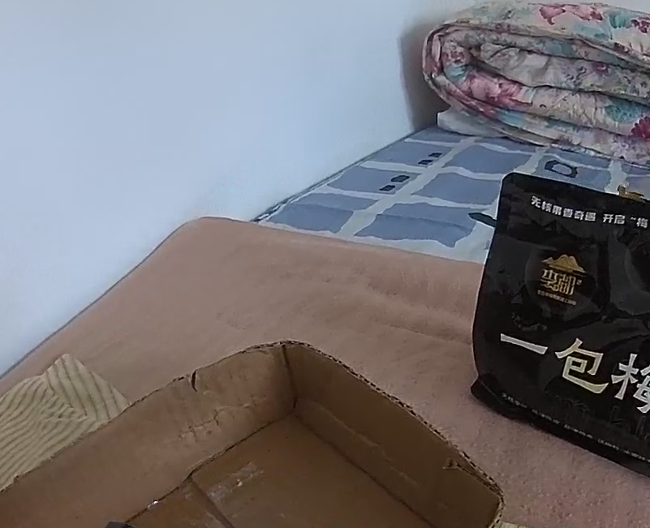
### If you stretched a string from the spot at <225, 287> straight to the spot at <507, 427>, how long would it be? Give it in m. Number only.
0.299

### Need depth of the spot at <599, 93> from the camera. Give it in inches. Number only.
33.6

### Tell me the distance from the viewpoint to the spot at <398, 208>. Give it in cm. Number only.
66.3

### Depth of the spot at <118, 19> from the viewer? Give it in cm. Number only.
47.1

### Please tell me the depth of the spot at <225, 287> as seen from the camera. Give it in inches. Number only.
19.0

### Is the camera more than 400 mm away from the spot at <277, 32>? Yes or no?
yes

